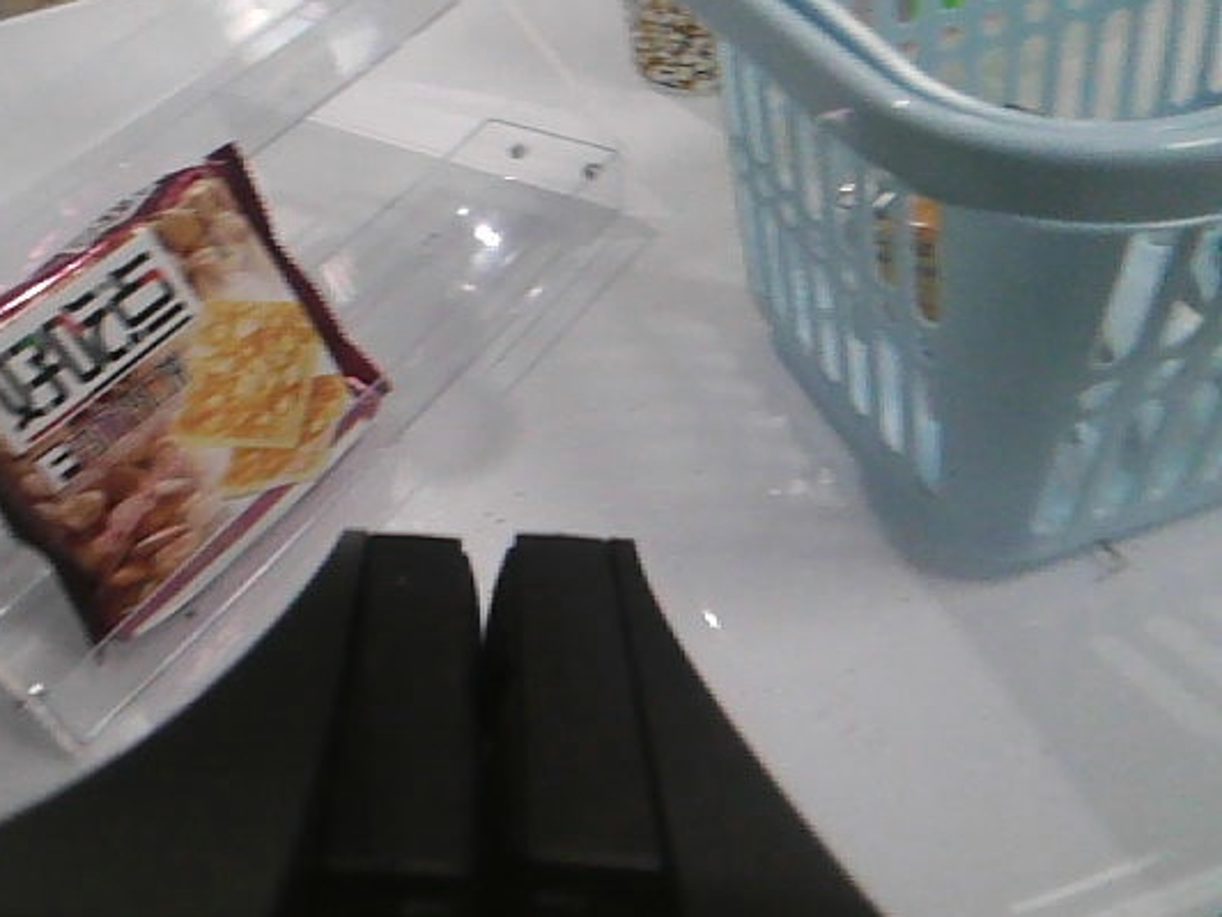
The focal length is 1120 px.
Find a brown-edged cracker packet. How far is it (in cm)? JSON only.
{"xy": [148, 398], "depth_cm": 38.1}
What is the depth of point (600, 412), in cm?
45.3
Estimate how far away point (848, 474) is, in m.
0.411
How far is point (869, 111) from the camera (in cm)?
25.5
